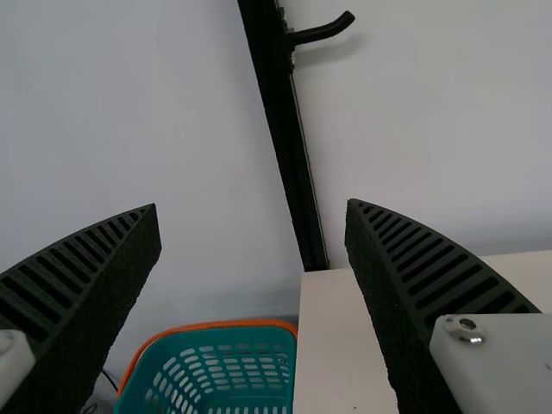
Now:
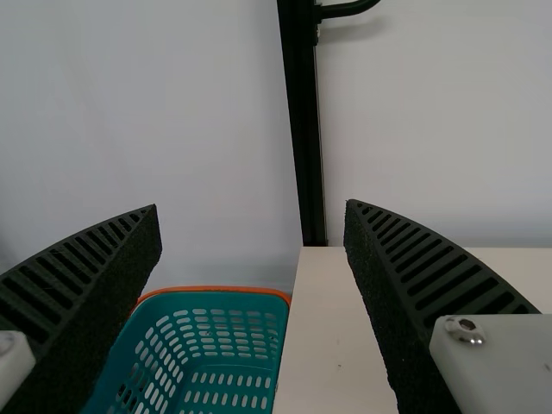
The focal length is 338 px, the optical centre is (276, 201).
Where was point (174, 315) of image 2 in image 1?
[181, 355]
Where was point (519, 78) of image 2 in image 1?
[505, 82]
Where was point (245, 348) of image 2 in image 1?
[257, 379]
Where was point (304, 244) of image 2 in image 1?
[305, 270]
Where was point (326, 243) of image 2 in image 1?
[327, 266]
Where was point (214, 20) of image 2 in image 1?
[185, 57]
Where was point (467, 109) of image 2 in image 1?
[455, 117]
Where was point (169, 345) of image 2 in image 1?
[179, 386]
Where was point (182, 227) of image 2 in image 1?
[180, 262]
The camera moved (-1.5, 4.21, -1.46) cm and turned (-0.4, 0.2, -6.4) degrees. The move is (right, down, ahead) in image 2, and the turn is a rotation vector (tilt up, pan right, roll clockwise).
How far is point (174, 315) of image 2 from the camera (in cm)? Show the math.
Match in image 1: (181, 355)
Lens distortion: small
With the camera's turn undone = (181, 355) rotated by (0.4, -0.2, 6.4) degrees = (164, 341)
Disparity in y = 341 − 315 = 26 px
Pixels from centre = 341 − 201 = 140 px
Depth = (focal length × move down − pixels from centre × move ahead) ÷ disparity = (338 × 4.21 − 140 × (-1.46)) ÷ 26 = (1422.98 − (-204.4)) ÷ 26 = 1627.38 ÷ 26 = 62.6 cm
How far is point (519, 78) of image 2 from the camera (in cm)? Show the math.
Match in image 1: (505, 82)
Lens distortion: small
With the camera's turn undone = (505, 82) rotated by (0.4, -0.2, 6.4) degrees = (516, 106)
Disparity in y = 106 − 78 = 28 px
Pixels from centre = 106 − 201 = -95 px
Depth = (focal length × move down − pixels from centre × move ahead) ÷ disparity = (338 × 4.21 − (-95) × (-1.46)) ÷ 28 = (1422.98 − 138.7) ÷ 28 = 1284.28 ÷ 28 = 45.9 cm
